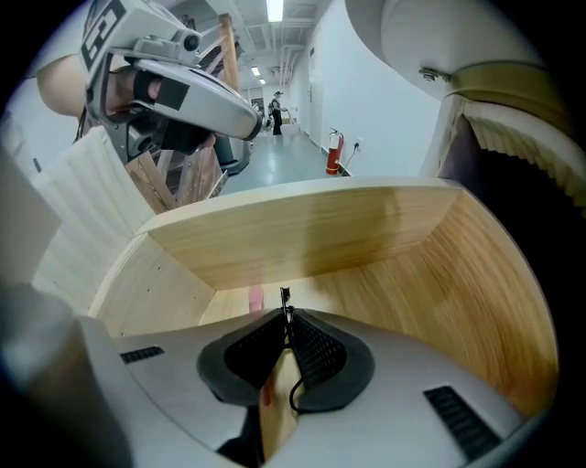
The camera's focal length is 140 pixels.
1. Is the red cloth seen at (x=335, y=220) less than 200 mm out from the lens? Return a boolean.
Red cloth not visible
2. distance from camera to point (x=270, y=274)?
~128 mm
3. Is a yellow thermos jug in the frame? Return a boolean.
False
4. Estimate how far from the lens the open drawer seen at (x=366, y=228) is.
~98 mm
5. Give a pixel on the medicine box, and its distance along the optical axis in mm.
Medicine box not visible
